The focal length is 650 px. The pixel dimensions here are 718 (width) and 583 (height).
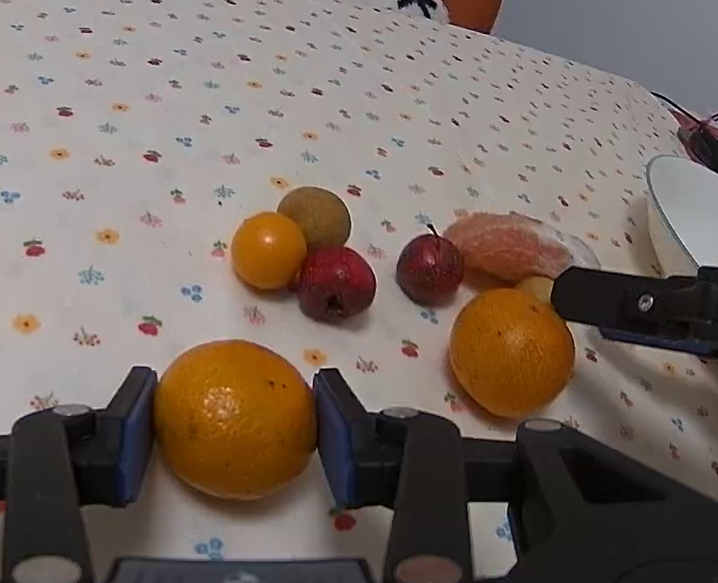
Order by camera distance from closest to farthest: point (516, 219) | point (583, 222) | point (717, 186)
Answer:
1. point (516, 219)
2. point (583, 222)
3. point (717, 186)

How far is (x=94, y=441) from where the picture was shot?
10.3cm

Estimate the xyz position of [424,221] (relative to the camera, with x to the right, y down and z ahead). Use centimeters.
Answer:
(2.9, -3.0, 28.5)

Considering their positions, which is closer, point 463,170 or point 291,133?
point 291,133

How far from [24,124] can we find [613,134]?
426 mm

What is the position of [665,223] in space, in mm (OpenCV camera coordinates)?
(153, -30, 296)

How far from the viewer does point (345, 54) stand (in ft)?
1.297

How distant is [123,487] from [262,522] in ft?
0.207

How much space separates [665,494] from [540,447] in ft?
0.078

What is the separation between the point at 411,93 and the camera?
1.268 ft

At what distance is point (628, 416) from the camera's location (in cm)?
24.5

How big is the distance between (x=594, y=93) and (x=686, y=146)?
112mm

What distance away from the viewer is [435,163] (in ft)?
1.071

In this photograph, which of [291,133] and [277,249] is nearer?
[277,249]

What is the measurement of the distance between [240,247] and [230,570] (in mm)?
152

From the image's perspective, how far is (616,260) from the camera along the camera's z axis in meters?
0.331

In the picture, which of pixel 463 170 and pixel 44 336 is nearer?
pixel 44 336

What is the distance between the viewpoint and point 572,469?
0.096 meters

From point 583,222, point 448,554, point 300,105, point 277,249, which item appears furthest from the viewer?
point 583,222

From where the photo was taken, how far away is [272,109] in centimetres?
30.7

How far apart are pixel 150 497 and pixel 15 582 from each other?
96 mm

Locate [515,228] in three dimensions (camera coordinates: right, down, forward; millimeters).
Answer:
(61, -23, 245)

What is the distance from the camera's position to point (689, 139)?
0.575m
